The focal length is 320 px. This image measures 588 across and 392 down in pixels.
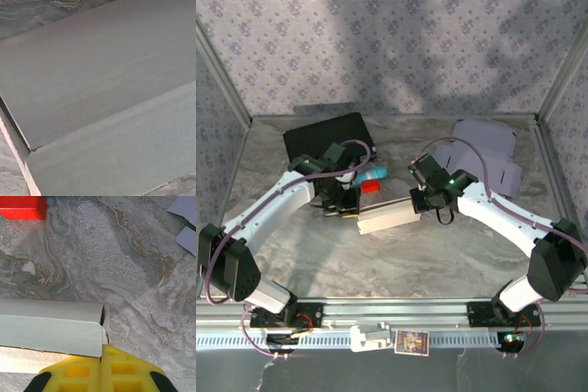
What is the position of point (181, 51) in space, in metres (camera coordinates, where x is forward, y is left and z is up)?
(0.133, -0.032, 0.018)

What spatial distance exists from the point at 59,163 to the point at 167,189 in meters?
0.260

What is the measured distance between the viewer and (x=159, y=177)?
0.327 ft

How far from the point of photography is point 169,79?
0.114m

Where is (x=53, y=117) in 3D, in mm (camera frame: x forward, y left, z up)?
(104, 15, -7)

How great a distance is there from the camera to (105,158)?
0.095 m

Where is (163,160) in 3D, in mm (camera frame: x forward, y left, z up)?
(102, -20, -19)

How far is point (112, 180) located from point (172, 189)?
0.255 m

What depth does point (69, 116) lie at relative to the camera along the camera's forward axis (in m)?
0.103

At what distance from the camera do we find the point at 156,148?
4.01 inches

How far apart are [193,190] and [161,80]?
0.263 m

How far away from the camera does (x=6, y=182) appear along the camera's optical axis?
0.240 meters

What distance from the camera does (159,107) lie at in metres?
0.105

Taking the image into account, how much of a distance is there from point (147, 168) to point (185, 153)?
0.048 feet

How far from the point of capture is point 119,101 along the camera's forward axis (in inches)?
4.20

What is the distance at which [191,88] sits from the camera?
0.111 meters
